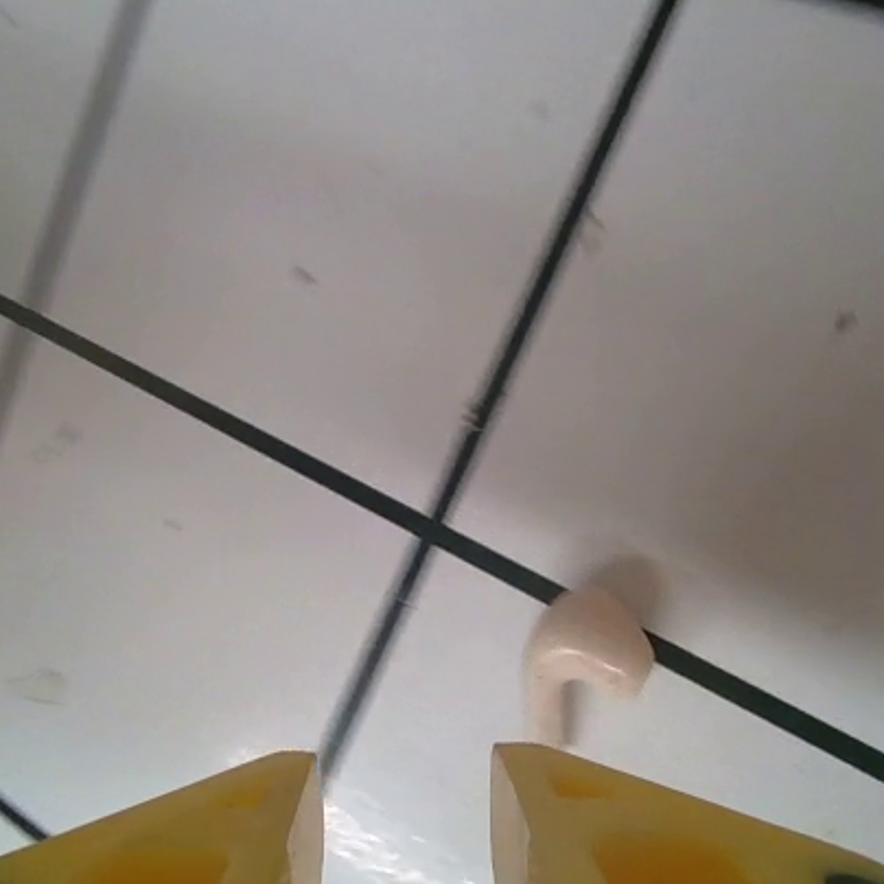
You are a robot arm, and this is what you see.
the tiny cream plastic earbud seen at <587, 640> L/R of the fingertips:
Right
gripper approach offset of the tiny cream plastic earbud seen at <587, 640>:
0.046 m
